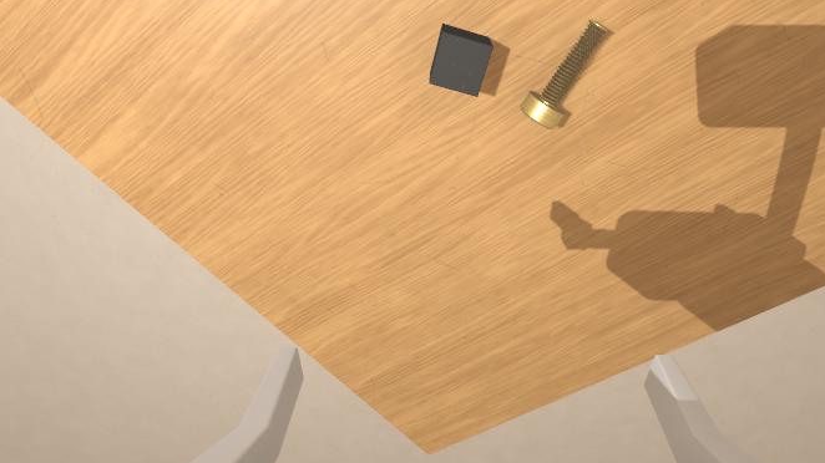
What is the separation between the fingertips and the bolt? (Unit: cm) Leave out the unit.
25
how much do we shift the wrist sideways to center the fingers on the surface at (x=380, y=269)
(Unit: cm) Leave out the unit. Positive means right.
-7
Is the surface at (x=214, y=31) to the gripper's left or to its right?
left
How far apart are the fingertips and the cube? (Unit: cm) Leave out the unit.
23
